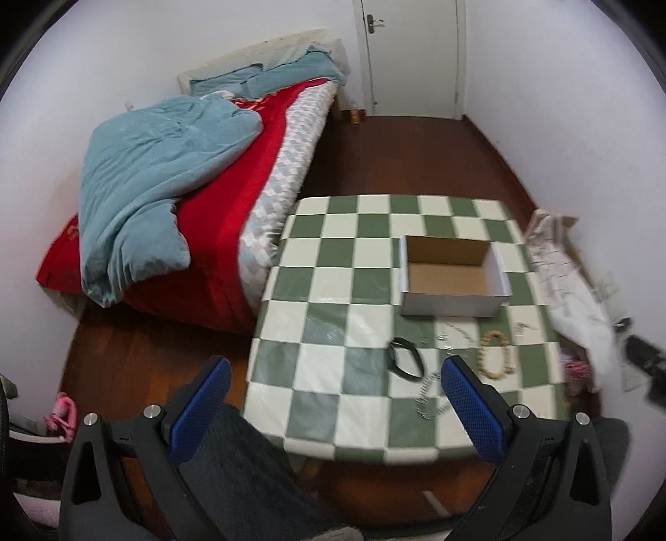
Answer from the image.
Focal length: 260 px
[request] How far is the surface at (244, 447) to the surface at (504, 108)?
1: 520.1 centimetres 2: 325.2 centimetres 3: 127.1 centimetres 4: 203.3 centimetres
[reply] 4: 203.3 centimetres
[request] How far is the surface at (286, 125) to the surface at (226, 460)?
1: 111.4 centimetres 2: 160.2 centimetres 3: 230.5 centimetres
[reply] 1: 111.4 centimetres
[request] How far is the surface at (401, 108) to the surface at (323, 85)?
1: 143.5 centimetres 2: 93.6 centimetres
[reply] 2: 93.6 centimetres
